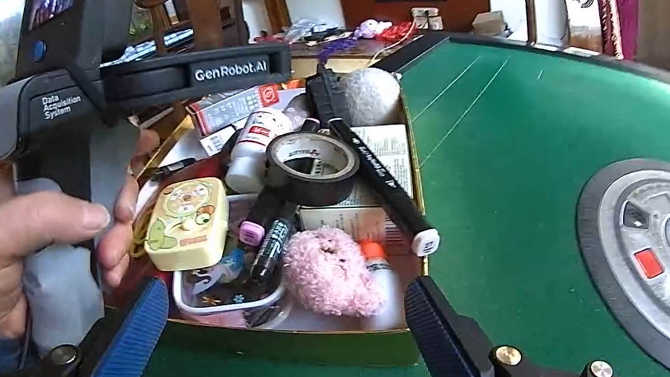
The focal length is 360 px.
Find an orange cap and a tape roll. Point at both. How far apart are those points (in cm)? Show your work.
Orange cap: at (375, 251), depth: about 19.9 cm
Tape roll: at (310, 189), depth: about 20.2 cm
Offset in the image plane: about 5.1 cm
Depth offset = 20.2 - 19.9 = 0.3 cm
Straight-line distance = sqrt(offset in the image plane^2 + depth offset^2) = sqrt(5.1^2 + 0.3^2) = 5.1 cm
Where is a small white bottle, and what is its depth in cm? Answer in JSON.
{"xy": [267, 123], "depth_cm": 26.1}
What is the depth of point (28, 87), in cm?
9.6
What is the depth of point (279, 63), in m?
0.161
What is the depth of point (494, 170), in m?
0.269
